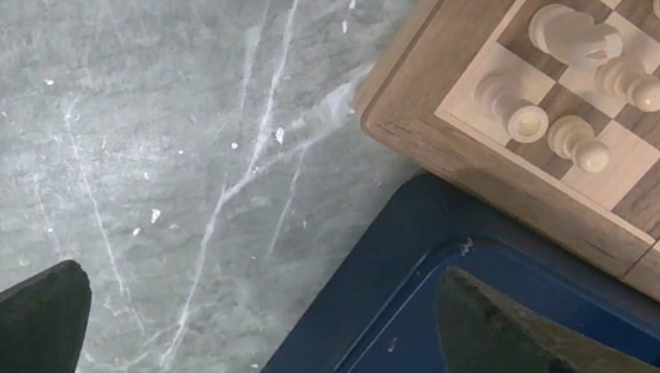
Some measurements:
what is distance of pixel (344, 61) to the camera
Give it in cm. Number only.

25

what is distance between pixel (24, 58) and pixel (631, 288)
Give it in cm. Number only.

28

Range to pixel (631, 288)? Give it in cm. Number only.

29

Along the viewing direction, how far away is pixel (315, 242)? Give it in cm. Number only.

29

